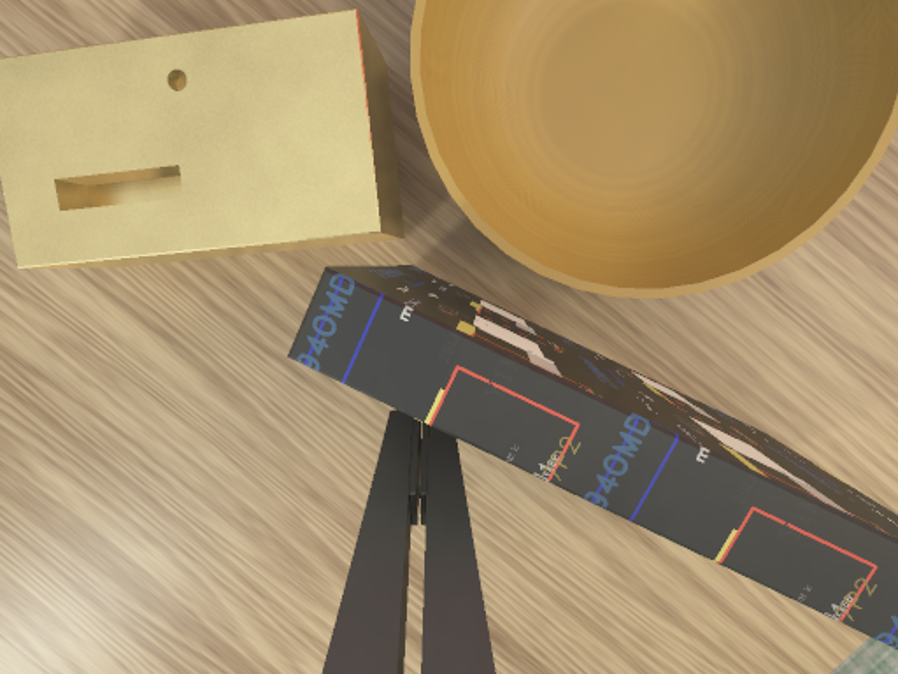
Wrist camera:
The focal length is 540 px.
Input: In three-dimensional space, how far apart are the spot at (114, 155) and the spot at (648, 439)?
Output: ~176 millimetres
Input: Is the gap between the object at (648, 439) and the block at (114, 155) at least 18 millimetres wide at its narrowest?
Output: no
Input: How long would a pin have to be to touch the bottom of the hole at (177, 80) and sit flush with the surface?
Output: ~5 millimetres
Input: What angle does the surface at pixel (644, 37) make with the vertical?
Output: ~90°
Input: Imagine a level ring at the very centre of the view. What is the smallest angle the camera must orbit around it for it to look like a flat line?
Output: ~81°
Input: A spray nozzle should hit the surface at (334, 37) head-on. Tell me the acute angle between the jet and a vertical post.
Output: ~0°
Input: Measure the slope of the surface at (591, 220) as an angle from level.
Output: ~35°
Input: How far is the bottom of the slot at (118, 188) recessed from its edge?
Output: ~14 millimetres
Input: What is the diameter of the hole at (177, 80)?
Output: ~6 millimetres
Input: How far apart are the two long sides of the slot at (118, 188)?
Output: ~10 millimetres
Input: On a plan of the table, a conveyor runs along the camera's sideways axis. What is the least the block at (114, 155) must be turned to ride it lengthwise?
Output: ~5°
